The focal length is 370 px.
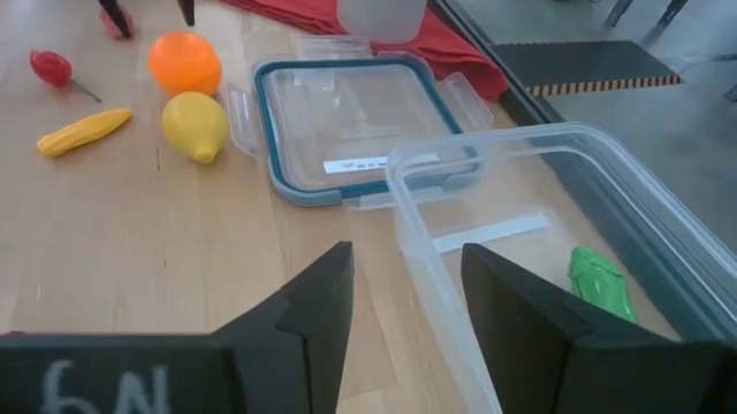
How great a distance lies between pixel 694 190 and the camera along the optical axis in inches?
64.35

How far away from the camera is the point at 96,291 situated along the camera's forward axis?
20.7 centimetres

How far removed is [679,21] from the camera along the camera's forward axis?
2.768m

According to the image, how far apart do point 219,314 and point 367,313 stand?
0.278 ft

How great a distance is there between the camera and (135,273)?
21.7cm

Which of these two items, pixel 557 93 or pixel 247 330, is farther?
pixel 557 93

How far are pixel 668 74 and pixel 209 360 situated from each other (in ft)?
9.719

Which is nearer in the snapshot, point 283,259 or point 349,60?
point 283,259

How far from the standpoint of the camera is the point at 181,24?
1.262 ft

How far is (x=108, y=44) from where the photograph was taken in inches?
13.61

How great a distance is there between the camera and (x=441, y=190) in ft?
0.945

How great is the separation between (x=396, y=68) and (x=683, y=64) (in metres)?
2.920

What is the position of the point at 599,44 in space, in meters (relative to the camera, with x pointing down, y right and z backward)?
(-1.028, 1.473, -2.355)

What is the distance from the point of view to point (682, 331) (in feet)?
0.769

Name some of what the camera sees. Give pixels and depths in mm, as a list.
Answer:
- tupperware [628,196]: 245 mm

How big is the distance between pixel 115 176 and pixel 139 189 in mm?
22

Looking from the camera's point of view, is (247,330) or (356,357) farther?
(356,357)

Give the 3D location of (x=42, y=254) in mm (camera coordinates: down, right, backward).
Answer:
(28, -189, -215)
